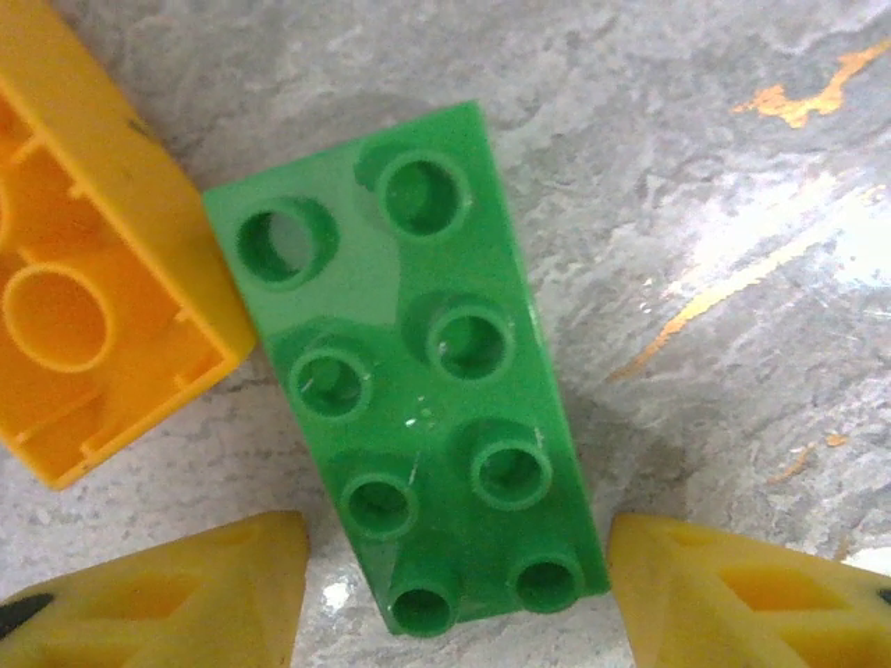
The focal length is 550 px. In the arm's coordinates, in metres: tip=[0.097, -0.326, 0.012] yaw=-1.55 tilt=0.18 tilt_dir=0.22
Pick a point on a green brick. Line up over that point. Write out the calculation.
Green brick: at (372, 256)
Where the gripper would land: (459, 540)
Error right in the image ≈ -0.009 m
Error up in the image ≈ 0.050 m
Image right, in the arm's axes = (cos(yaw), sin(yaw)) = (cos(-1.55), sin(-1.55)) = (0.021, -1.000)
Image up, in the arm's axes = (-sin(yaw), cos(yaw)) = (1.000, 0.021)
Move = error right × image right + error up × image up = -0.009 × (0.021, -1.000) + 0.050 × (1.000, 0.021) = (0.050, 0.010) m
Goal = tip + move = (0.097, -0.326) + (0.050, 0.010) = (0.147, -0.316) m
Length of the move = √(0.050² + 0.010²) = 0.051 m
Lined up before moving (within 0.02 m)? 0.051 ≥ 0.02, so no
